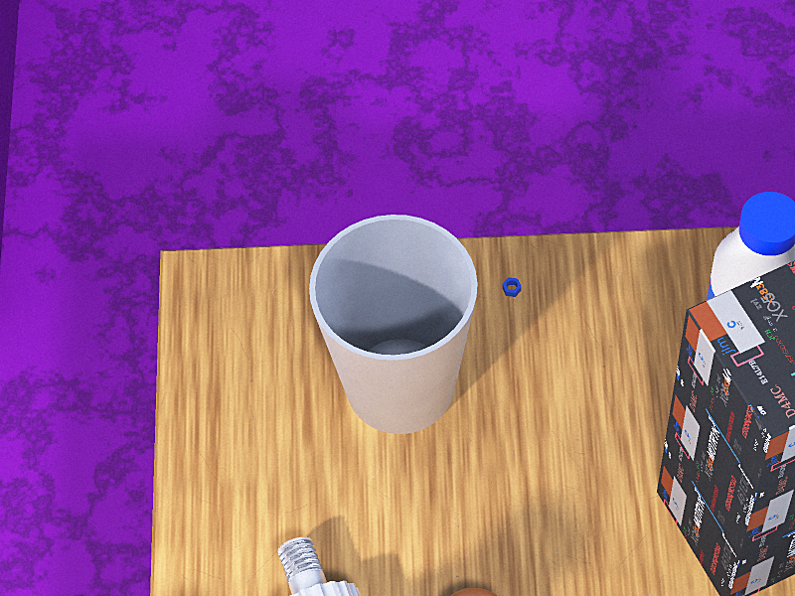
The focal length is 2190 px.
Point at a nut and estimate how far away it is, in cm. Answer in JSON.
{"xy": [512, 282], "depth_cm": 125.9}
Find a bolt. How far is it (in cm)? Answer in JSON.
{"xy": [309, 571], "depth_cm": 114.1}
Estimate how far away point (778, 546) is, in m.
1.115
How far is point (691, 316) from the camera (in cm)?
101.5
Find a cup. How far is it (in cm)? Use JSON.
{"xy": [396, 311], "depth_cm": 122.0}
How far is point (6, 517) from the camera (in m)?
2.202
